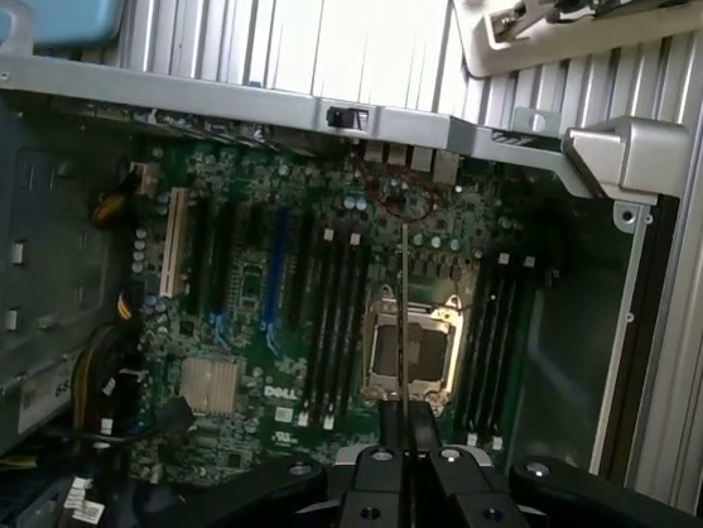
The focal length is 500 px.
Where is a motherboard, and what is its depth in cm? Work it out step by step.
Position in the image: (266, 253)
Opposite edges: (142, 312), (530, 317)
Size in pixels = sqrt((530 - 142)^2 + (317 - 312)^2) = 388 px
True size ≈ 31.1 cm
Depth = focal length * true size / size in pixels = 500 * 31.1 / 388 = 40.1 cm
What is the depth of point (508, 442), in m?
0.406
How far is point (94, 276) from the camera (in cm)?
35.8
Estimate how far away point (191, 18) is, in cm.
40.0
